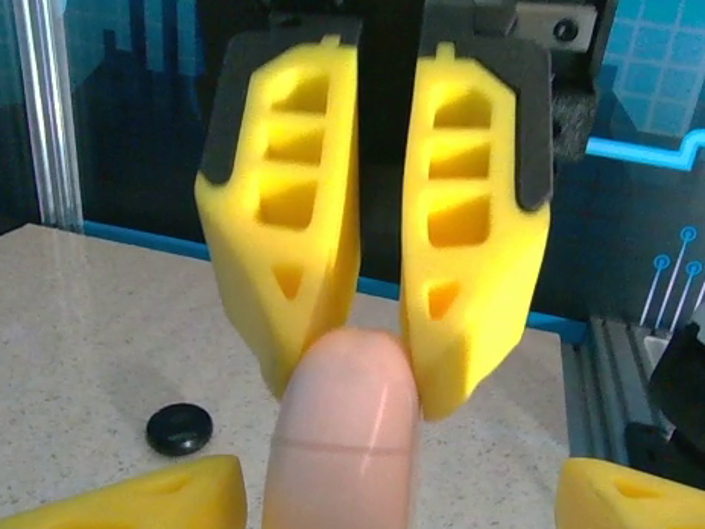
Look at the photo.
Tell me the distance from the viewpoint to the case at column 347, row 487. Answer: In this image, the depth of the case at column 347, row 487 is roughly 7.6 centimetres.
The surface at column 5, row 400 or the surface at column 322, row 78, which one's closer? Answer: Of the surface at column 5, row 400 and the surface at column 322, row 78, the one nearer the lens is the surface at column 322, row 78.
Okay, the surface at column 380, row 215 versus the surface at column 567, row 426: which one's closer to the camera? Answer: In the comparison between the surface at column 380, row 215 and the surface at column 567, row 426, the closer to the camera is the surface at column 380, row 215.
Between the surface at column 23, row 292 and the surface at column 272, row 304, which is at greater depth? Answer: Of the surface at column 23, row 292 and the surface at column 272, row 304, the camera is farther from the surface at column 23, row 292.
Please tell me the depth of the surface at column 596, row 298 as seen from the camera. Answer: The range from the camera to the surface at column 596, row 298 is 69.7 centimetres.
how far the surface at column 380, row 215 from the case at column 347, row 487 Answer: The actual distance between the surface at column 380, row 215 and the case at column 347, row 487 is close to 10.0 centimetres.
